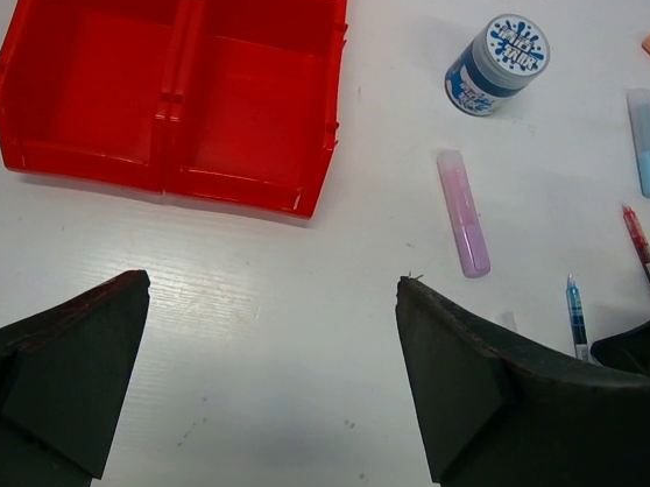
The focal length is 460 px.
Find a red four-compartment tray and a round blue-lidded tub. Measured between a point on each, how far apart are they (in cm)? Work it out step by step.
Red four-compartment tray: at (97, 101), depth ≈ 39.1 cm
Round blue-lidded tub: at (503, 60), depth ≈ 38.5 cm
Offset across the image ≈ 34.9 cm
Depth offset = 39.1 − 38.5 = 0.6 cm
Straight-line distance = √(offset across the image² + depth offset²) = √(34.9² + 0.6²) = 34.9 cm
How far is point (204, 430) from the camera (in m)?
0.350
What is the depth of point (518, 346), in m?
0.087
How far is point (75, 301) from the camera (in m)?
0.115
